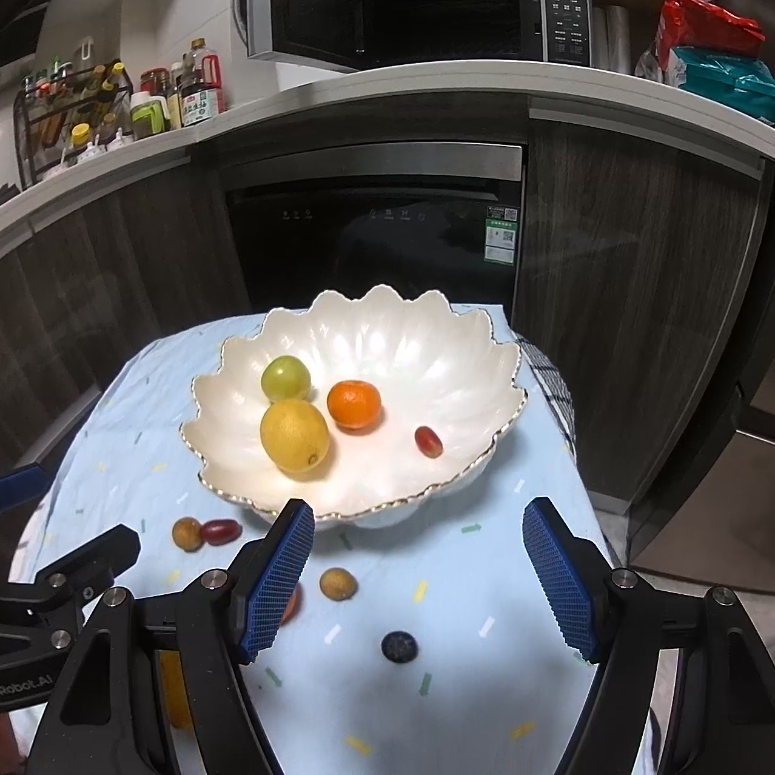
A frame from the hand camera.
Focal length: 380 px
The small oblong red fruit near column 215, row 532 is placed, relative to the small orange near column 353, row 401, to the left in this shot.
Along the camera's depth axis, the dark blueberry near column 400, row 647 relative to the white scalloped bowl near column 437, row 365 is closer.
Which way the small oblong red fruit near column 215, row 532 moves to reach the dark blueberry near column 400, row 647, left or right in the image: right.
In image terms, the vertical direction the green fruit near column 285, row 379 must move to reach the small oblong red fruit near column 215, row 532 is down.
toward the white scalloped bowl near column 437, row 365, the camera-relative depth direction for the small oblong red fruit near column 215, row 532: farther
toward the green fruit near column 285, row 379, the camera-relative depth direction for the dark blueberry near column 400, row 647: farther
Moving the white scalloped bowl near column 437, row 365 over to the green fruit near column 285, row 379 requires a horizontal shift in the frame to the left.
